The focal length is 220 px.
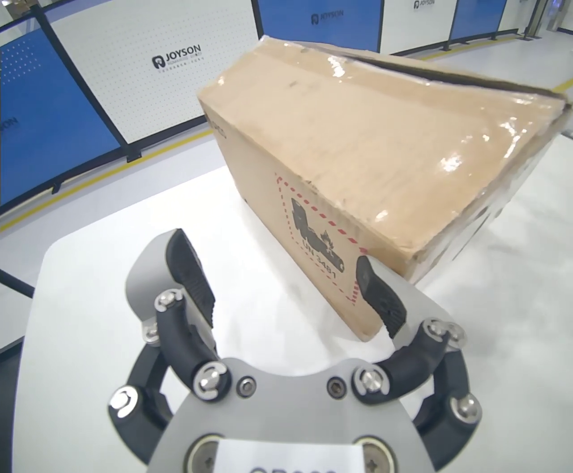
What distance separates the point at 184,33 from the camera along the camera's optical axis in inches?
62.07

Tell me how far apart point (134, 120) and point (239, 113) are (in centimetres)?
224.3

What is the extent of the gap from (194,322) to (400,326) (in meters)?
0.08

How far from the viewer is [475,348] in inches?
7.61

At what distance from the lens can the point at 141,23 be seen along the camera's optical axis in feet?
4.62

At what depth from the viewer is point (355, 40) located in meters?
2.27

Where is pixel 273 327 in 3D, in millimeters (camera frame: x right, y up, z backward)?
(-20, -101, -237)

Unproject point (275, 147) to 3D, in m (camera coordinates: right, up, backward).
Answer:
(-0.012, 0.063, -0.151)

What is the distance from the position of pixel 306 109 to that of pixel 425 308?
15.4cm

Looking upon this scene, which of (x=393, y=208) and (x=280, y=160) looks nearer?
(x=393, y=208)

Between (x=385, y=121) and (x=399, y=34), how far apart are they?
11.601 feet

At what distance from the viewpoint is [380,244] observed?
10.3cm

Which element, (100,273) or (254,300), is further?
(100,273)

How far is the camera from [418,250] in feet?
0.31

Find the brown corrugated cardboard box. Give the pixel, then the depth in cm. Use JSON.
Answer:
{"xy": [379, 148], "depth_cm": 12.2}

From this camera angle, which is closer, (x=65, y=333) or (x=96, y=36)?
(x=65, y=333)

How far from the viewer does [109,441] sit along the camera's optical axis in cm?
18.7

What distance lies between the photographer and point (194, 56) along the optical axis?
1708 millimetres
